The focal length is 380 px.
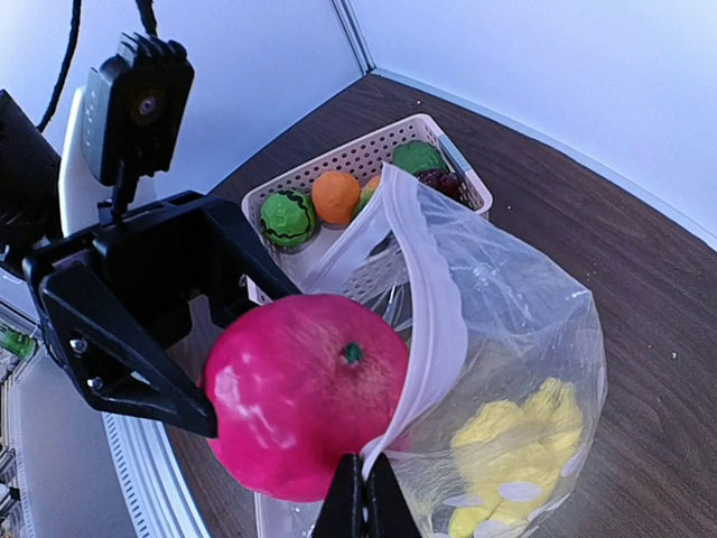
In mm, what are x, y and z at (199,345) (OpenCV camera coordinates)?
(-243, 117, 520)

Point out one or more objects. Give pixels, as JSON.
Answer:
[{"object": "zip-top bag", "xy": [515, 336]}]

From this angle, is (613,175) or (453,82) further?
(453,82)

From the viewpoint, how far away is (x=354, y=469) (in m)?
0.081

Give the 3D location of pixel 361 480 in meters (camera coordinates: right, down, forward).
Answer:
(-0.001, 0.049, 0.079)

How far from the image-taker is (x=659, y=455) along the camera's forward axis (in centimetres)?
26.3

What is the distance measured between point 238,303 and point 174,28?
63.6 centimetres

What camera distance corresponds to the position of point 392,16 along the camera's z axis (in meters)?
0.614

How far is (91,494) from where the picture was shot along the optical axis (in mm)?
432

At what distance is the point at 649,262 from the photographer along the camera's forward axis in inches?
14.49

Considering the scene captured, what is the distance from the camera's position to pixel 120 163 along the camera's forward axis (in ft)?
0.384

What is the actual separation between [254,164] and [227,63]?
0.215m

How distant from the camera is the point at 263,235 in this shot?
51.6cm

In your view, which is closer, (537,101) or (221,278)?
(221,278)

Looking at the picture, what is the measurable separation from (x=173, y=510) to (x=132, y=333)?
44.8 cm

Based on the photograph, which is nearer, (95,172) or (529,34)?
(95,172)

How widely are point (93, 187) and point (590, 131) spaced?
0.565 metres

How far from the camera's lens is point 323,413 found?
10.6cm
